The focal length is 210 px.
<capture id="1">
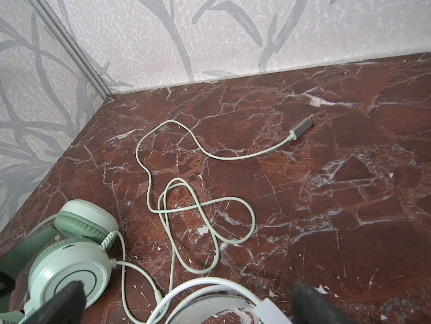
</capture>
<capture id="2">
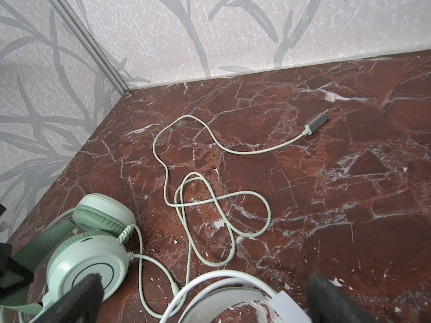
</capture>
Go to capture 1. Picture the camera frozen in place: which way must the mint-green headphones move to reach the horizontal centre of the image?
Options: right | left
right
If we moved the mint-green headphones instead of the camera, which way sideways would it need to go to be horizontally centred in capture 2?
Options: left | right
right
